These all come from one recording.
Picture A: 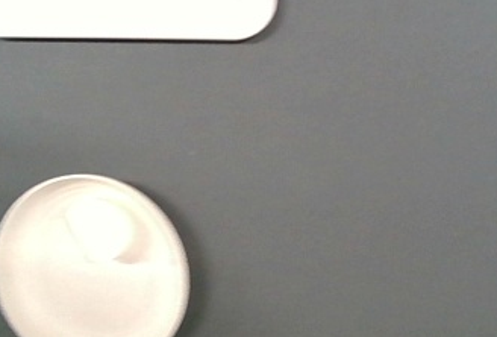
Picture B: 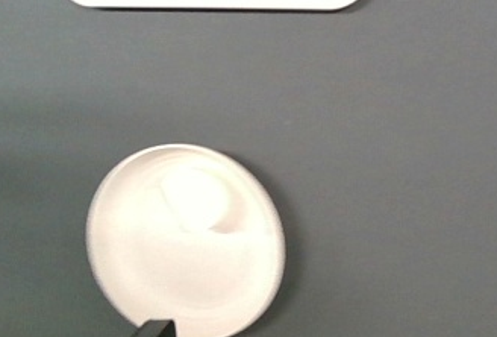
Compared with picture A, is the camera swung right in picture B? no
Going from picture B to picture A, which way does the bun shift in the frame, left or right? left
